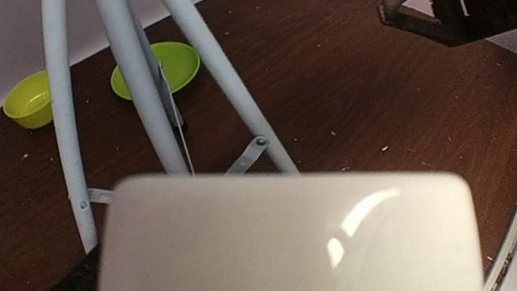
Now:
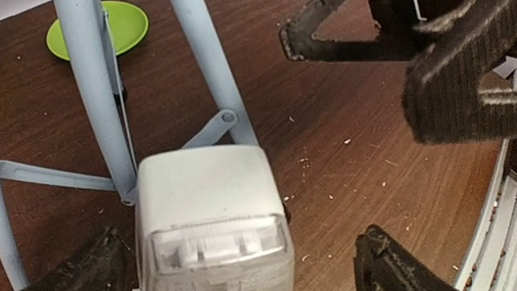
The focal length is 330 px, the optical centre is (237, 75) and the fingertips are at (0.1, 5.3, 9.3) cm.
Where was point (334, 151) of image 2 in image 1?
[372, 159]
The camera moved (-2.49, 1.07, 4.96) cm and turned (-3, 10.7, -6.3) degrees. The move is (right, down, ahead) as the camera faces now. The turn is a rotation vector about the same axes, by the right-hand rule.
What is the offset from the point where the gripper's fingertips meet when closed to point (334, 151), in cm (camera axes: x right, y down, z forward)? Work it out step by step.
Match in image 1: (372, 159)
Lens distortion: too large to triangulate
Depth ≈ 33.9 cm
Right of the camera ≈ 10.4 cm
Down from the camera ≈ 8.1 cm
Offset = (right, down, depth) − fingertips = (10.4, 8.1, 33.9) − (0.1, 5.3, 9.3) = (10.3, 2.8, 24.6) cm
Is that point where the fingertips would close? no
